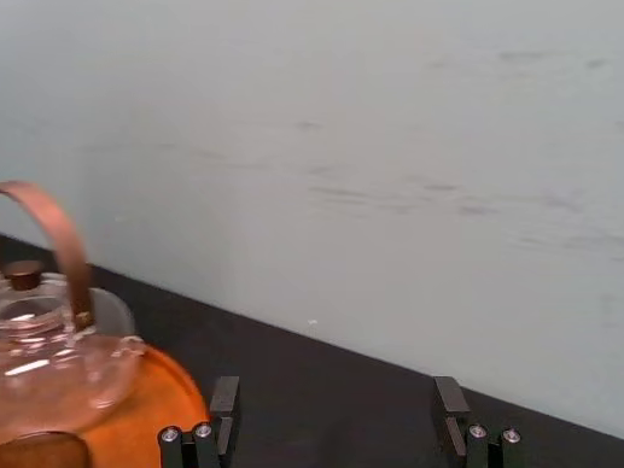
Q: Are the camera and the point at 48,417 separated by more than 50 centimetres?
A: No
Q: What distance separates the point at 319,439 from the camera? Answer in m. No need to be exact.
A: 0.37 metres
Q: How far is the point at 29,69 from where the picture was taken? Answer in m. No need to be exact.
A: 0.63 metres
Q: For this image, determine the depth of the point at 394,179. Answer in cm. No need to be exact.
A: 42 centimetres
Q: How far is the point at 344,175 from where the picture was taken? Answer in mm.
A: 443 millimetres
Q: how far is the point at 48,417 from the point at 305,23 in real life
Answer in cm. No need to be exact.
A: 38 centimetres
